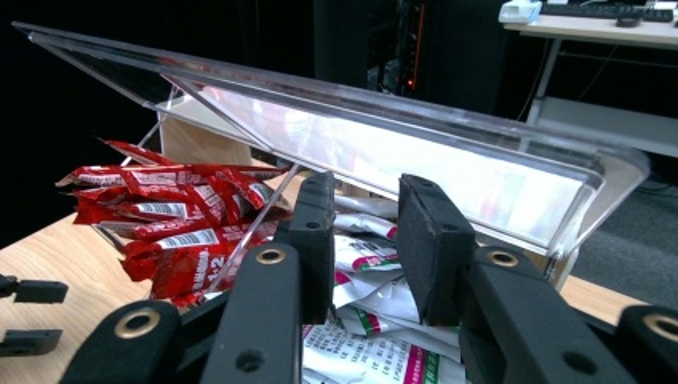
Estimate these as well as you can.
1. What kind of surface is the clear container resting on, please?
A light wooden tabletop
2. Is the point at (616, 221) set back farther from the camera than the point at (104, 18)? Yes or no?
yes
3. Between the white sachets seen at (376, 343) and the point at (480, 109), how far is it in m? Digits only.
1.60
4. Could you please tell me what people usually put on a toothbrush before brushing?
Toothpaste
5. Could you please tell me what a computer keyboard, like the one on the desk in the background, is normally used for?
It is used for typing text and commands into a computer.
6. Where along the depth axis is the point at (480, 109), counting from the camera in m? Digits only.
1.56
7. Let me know the depth of the white sachets seen at (376, 343). (Unit: m) Digits only.
0.15
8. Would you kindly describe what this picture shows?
A black two-jawed gripper is positioned over white packets, beside a pile of red packets and a clear plastic lid or panel.
